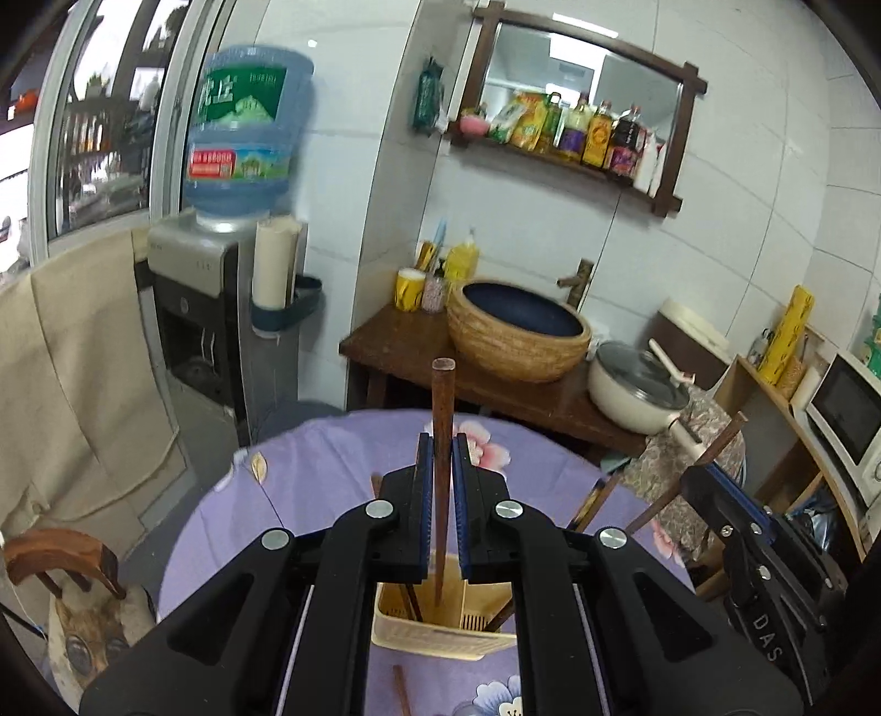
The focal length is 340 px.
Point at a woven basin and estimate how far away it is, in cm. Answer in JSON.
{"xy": [518, 334], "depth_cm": 70.3}
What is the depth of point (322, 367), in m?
0.935
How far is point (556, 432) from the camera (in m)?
0.746
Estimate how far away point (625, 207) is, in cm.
87.2
